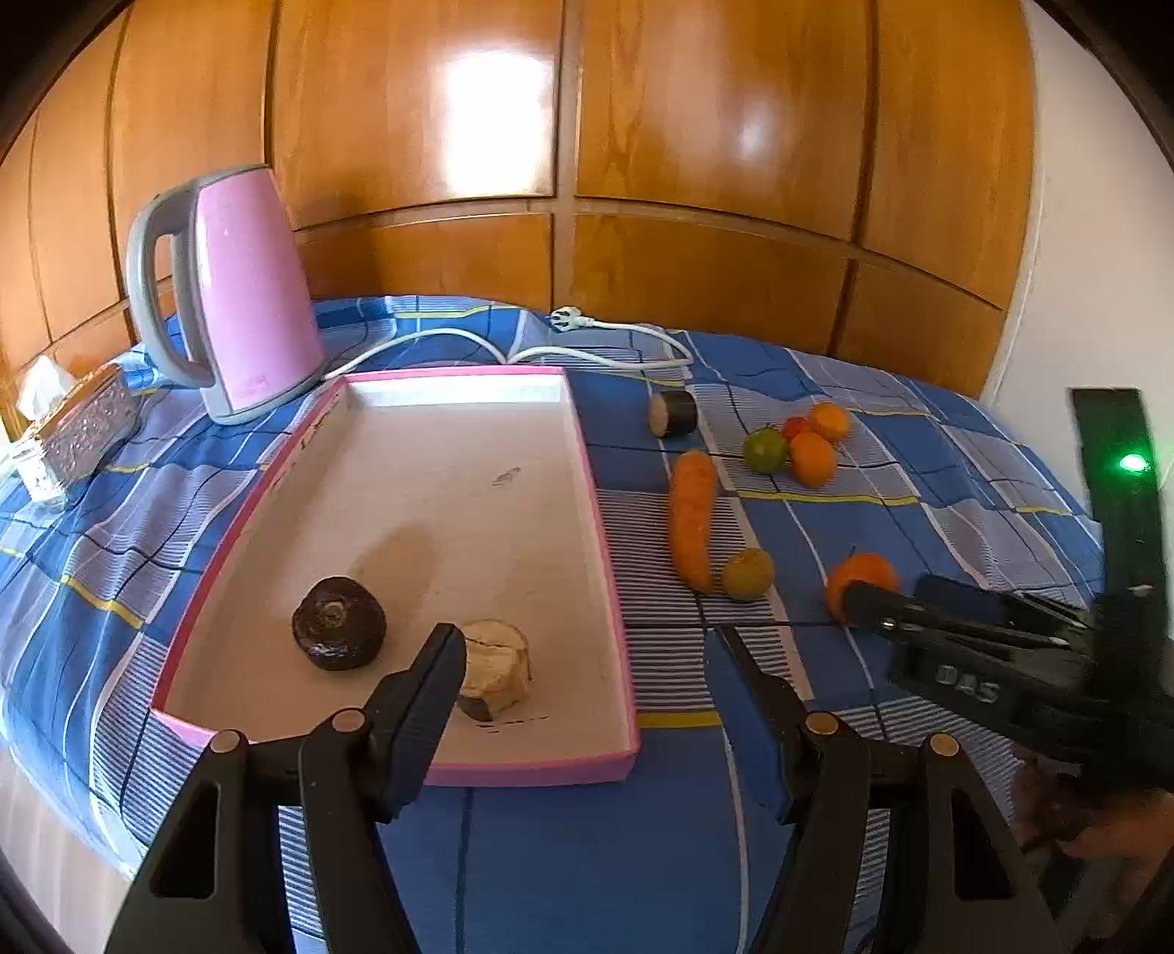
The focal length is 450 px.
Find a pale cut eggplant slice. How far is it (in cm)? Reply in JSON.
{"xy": [491, 665], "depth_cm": 14.8}
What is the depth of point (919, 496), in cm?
29.0
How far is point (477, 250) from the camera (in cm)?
46.1
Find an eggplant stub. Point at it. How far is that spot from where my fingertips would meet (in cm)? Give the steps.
Where the fingertips would meet: at (581, 628), depth ≈ 13.1 cm
Eggplant stub: at (670, 413), depth ≈ 31.4 cm
Forward = object depth − fingertip depth = 31.4 − 13.1 = 18.3 cm
Right of the fingertips ≈ 6.3 cm
Down from the fingertips ≈ -10.4 cm
Total distance = √(forward² + right² + down²) = √(18.3² + 6.3² + (-10.4)²) = 22.0 cm
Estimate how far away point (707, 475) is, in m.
0.253
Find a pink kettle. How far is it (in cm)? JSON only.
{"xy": [243, 294], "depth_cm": 27.2}
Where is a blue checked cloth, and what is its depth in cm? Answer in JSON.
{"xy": [916, 409], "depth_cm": 41.8}
